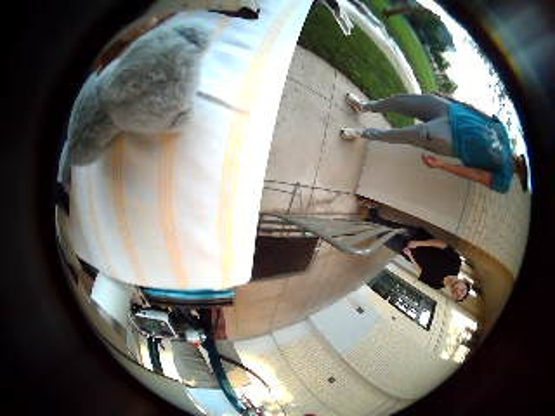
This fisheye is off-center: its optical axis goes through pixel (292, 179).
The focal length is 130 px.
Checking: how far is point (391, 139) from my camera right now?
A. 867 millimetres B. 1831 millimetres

A

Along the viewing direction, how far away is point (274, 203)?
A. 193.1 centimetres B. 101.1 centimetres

B

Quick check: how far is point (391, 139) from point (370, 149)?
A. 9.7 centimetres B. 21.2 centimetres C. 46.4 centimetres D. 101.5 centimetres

C

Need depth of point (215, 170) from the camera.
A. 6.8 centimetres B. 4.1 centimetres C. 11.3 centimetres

C

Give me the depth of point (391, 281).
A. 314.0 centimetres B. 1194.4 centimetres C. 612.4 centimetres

A

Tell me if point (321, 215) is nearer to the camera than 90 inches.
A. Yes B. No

A

